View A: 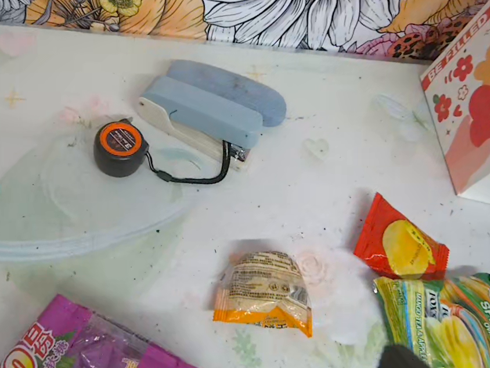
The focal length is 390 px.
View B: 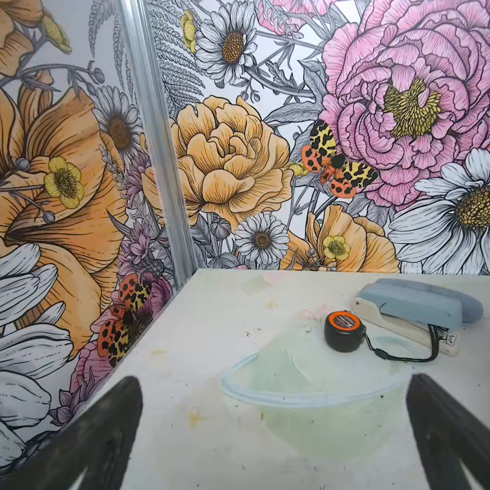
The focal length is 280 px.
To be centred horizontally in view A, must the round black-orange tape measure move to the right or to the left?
right
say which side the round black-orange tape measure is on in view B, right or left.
right
